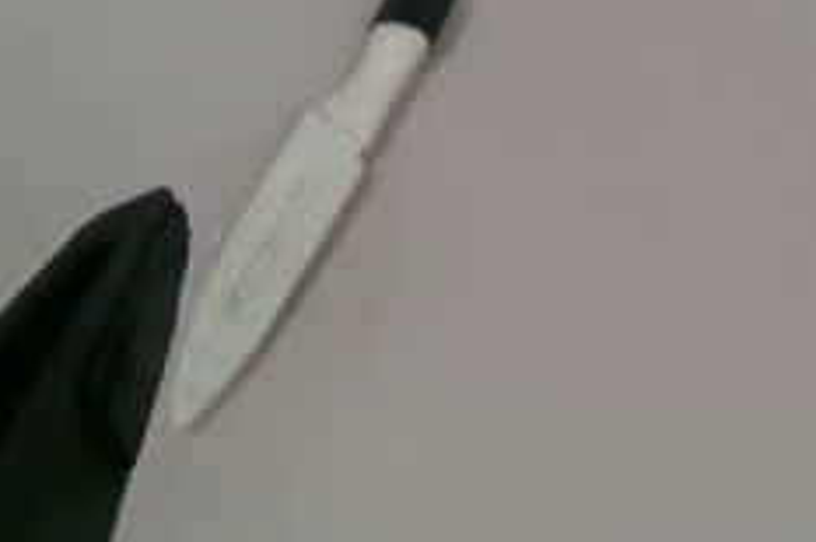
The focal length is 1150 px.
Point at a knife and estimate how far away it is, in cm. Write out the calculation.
Position in the image: (323, 183)
Edge pixels: (282, 151), (356, 197)
Span in pixels = √((356 − 282)² + (197 − 151)²) = 87 px
Physical span ≈ 2.9 cm
Distance from the camera = focal length × physical span ÷ span in pixels = 1150 × 2.9 ÷ 87 = 38.3 cm
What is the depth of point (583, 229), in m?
0.371
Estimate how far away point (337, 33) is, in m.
0.394
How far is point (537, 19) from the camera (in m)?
0.399
